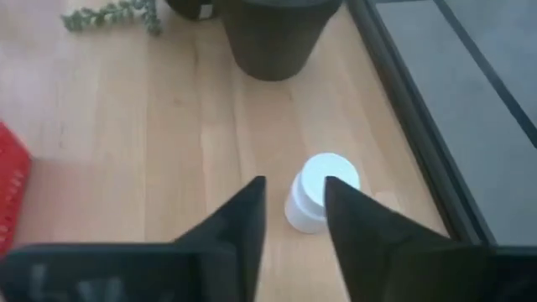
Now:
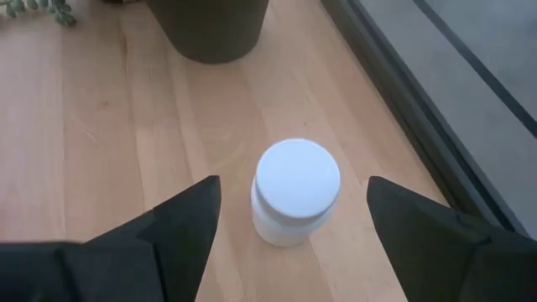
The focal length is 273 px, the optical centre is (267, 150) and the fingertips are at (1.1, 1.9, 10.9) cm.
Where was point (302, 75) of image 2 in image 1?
[337, 100]
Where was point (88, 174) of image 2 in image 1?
[163, 155]
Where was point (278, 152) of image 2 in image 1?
[318, 164]
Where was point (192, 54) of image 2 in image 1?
[251, 70]
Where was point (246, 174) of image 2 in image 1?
[286, 176]
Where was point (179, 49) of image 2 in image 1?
[240, 65]
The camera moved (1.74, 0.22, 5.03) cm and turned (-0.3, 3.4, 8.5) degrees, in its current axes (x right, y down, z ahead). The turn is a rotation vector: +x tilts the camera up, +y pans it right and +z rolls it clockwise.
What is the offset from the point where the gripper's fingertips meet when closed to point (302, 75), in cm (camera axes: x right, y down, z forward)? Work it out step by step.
Same point in image 1: (337, 100)
Lens distortion: small, but the parallax is too slight for a reliable depth
Depth ≈ 22.8 cm
Right of the camera = (x - centre x) · depth / focal length = (302 - 267) · 22.8 / 273 = 2.9 cm
Down from the camera = (y - centre y) · depth / focal length = (75 - 150) · 22.8 / 273 = -6.3 cm
Offset = (right, down, depth) - fingertips = (2.9, -6.3, 22.8) - (1.1, 1.9, 10.9) = (1.8, -8.2, 11.9) cm
Between the fingers? no
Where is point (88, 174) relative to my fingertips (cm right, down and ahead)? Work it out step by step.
Same point in image 1: (163, 155)
Lens distortion: small
With the camera's turn undone = (163, 155) rotated by (0.3, -3.4, -8.5) degrees = (146, 171)
Parallax in x = 146 - 88 = 58 px
Pixels from centre = 146 - 267 = -121 px
Depth = (focal length · move right - pixels from centre · move ahead) / parallax = (273 · 1.74 - (-121) · 5.03) / 58 = (475.02 - (-608.63)) / 58 = 1083.65 / 58 = 18.7 cm
Right of the camera = (x - centre x) · depth / focal length = (88 - 267) · 18.7 / 273 = -12.3 cm
Down from the camera = (y - centre y) · depth / focal length = (174 - 150) · 18.7 / 273 = 1.6 cm
Offset = (right, down, depth) - fingertips = (-12.3, 1.6, 18.7) - (1.1, 1.9, 10.9) = (-13.4, -0.3, 7.8) cm
Between the fingers? no
